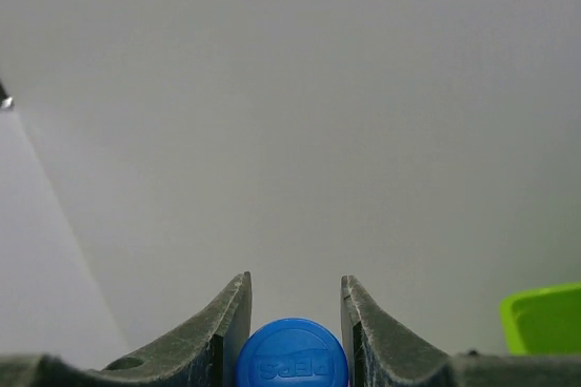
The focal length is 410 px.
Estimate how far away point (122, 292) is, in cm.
87.8
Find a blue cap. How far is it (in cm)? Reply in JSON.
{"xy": [291, 368], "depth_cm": 11.0}
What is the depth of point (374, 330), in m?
0.094
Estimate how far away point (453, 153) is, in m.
0.640
